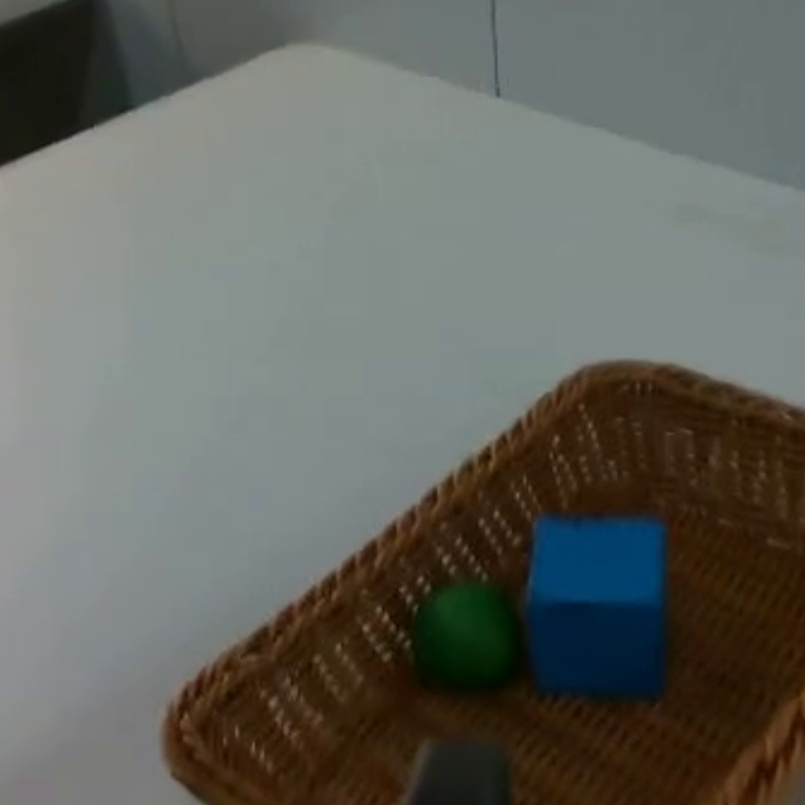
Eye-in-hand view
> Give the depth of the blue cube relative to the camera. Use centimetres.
approximately 55.2 centimeters
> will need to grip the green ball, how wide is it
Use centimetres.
approximately 4.1 centimeters
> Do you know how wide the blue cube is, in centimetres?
approximately 5.0 centimeters
